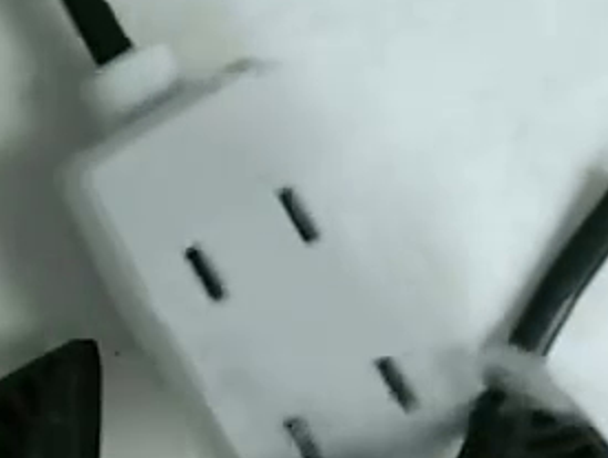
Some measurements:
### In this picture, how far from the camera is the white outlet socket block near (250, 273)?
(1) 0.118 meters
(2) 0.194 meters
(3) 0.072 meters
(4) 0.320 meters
1

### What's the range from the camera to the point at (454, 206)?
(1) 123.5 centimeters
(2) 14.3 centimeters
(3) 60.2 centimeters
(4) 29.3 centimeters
2

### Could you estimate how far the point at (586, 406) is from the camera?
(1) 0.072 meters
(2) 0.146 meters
2

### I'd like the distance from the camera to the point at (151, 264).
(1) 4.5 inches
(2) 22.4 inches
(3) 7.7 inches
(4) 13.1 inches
1

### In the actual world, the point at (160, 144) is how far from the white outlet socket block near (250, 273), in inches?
0.7 inches

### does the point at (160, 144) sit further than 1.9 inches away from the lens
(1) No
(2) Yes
2

